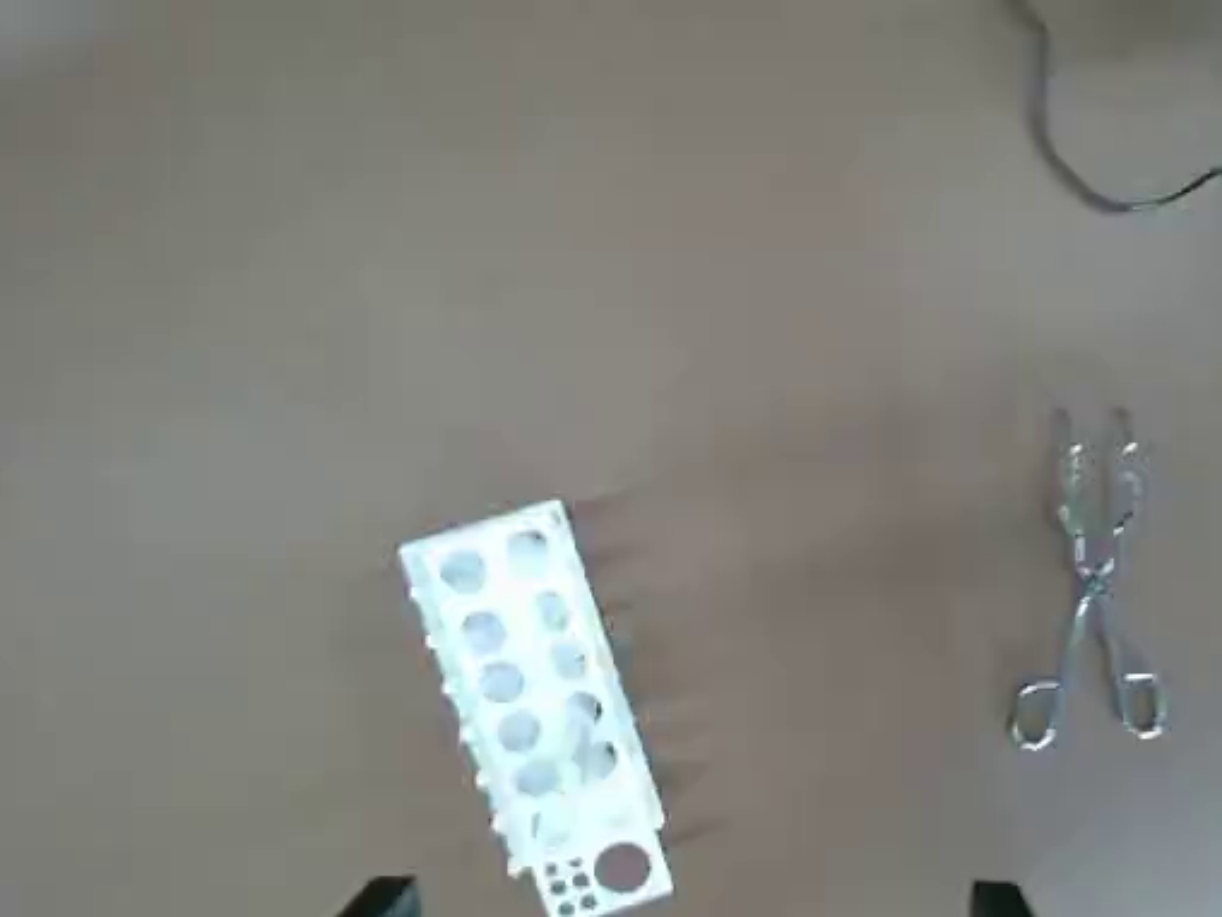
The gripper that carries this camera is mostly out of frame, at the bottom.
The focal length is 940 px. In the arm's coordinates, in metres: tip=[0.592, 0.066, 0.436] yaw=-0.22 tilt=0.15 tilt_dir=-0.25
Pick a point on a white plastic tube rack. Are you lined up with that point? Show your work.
White plastic tube rack: at (537, 711)
Spot straight below the gripper: (644, 581)
Gap right in the picture: about -0.060 m
Gap up in the picture: about -0.057 m
Picture right, in the arm's axes = (cos(yaw), sin(yaw)) = (cos(-0.22), sin(-0.22)) = (0.976, -0.218)
Picture up, in the arm's axes = (-sin(yaw), cos(yaw)) = (0.218, 0.976)
Move = gap right * picture right + gap up * picture up = -0.060 * (0.976, -0.218) + (-0.057) * (0.218, 0.976) = (-0.071, -0.043) m
Target = tip + move = (0.592, 0.066) + (-0.071, -0.043) = (0.521, 0.023) m
Length of the move = sqrt((-0.071)^2 + (-0.043)^2) = 0.083 m
Lined up (within 0.02 m)? 0.083 >= 0.02, so no
